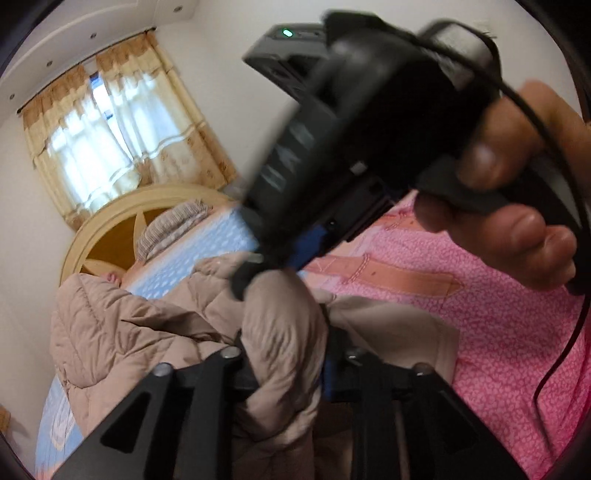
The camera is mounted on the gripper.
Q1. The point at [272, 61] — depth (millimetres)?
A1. Roughly 83 mm.

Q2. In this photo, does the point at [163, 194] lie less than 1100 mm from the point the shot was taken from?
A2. Nope.

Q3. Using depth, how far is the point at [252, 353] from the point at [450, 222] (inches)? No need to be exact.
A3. Roughly 4 in.

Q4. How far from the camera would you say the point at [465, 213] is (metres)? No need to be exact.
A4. Roughly 0.07 m.

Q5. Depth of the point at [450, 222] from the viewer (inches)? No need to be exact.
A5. Roughly 3 in.

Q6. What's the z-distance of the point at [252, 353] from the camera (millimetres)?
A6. Roughly 83 mm.

